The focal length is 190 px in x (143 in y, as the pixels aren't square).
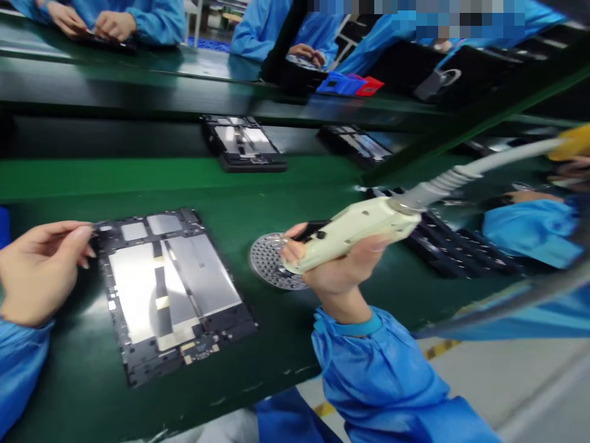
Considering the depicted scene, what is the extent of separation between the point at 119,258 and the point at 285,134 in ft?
2.192

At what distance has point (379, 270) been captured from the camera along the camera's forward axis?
16.55 inches

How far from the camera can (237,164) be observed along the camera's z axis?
40.9 cm

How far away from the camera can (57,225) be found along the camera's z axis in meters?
0.122

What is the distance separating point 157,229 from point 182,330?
0.168m

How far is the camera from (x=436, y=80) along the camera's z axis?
1.353 meters

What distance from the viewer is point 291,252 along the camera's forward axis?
232 millimetres

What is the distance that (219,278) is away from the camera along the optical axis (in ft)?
0.786

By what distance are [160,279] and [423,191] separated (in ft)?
0.871

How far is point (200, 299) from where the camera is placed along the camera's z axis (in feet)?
0.694

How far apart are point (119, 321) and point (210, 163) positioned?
15.94 inches

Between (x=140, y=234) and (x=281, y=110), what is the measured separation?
0.917 m

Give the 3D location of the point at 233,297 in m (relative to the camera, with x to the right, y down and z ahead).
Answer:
(-0.074, 0.129, 0.236)

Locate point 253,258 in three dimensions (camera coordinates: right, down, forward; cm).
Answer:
(-6.3, 7.6, 30.1)

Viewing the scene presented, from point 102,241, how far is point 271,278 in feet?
0.820

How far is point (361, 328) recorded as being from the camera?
251mm

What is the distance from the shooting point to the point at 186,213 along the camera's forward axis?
0.872 ft

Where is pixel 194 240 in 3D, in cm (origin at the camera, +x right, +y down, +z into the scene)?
(-14.0, 3.7, 25.1)
